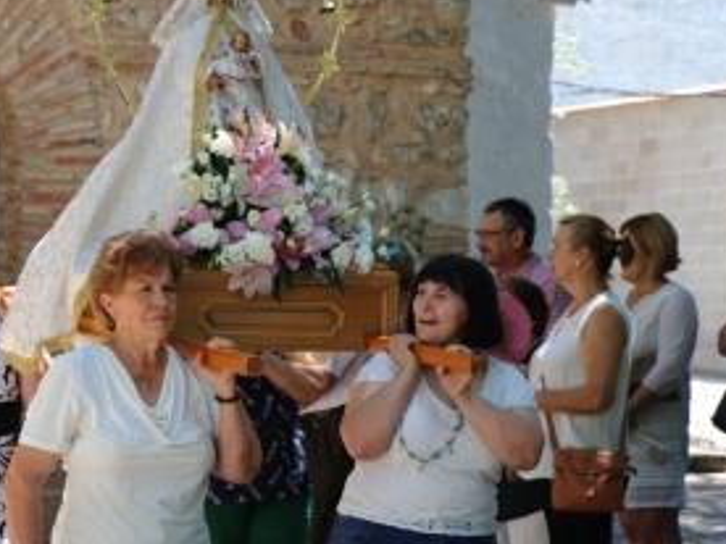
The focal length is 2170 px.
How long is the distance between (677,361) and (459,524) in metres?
3.36

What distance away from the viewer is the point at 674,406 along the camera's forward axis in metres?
8.64

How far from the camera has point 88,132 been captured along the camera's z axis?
10731 mm

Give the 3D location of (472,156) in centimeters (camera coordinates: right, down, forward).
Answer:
(80, -85, 1595)

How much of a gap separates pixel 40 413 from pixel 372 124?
251 inches

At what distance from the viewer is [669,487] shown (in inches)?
338

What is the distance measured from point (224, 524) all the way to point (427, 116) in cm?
536

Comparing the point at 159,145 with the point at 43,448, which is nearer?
the point at 43,448

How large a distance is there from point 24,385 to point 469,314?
1.45 metres

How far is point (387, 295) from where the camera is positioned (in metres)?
5.82

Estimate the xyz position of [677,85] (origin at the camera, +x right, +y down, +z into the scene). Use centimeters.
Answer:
(564, -335, 3919)

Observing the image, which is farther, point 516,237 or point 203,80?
point 516,237

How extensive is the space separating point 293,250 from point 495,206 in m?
3.20

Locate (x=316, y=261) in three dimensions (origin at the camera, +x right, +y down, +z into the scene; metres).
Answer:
(-0.12, -0.03, 5.71)

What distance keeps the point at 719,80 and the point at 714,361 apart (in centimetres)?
1273

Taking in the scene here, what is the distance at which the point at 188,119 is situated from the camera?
6.76 metres

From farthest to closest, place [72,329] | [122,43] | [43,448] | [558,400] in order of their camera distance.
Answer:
1. [122,43]
2. [558,400]
3. [72,329]
4. [43,448]

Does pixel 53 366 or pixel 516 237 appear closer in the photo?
pixel 53 366

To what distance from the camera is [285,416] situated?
6.53m

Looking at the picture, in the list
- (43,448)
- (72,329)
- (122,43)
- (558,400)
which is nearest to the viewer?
(43,448)

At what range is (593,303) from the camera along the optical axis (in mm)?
7591

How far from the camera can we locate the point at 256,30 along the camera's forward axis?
7.02 m

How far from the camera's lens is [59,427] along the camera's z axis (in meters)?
5.11
